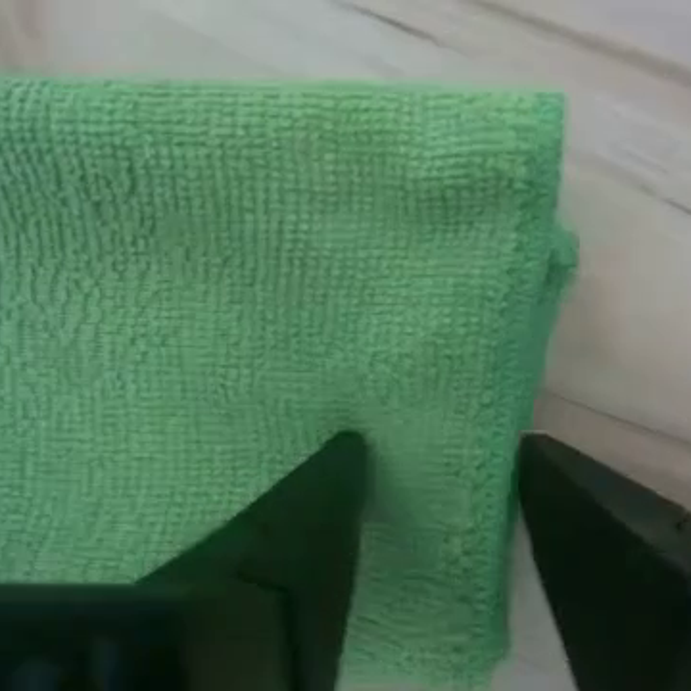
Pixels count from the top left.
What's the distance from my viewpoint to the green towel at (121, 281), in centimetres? The green towel at (121, 281) sits about 10.4 cm away.
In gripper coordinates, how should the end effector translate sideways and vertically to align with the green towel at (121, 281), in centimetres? In gripper coordinates, pointing the fingers straight at the green towel at (121, 281) calls for a shift of 5.4 cm to the left and 3.0 cm up.
